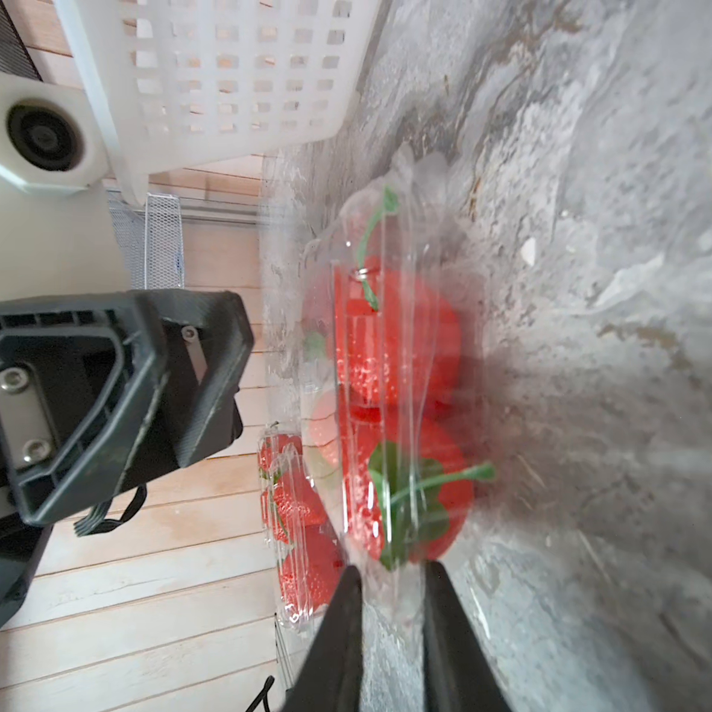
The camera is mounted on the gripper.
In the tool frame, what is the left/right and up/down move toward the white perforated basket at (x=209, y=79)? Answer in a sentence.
To center the white perforated basket at (x=209, y=79) on the tool axis, the gripper moves 7.5 cm to the left and 10.8 cm up.
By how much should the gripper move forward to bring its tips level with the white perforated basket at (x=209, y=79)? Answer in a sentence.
Along where the gripper points, the separation between its tips and the white perforated basket at (x=209, y=79) is 12.3 cm.
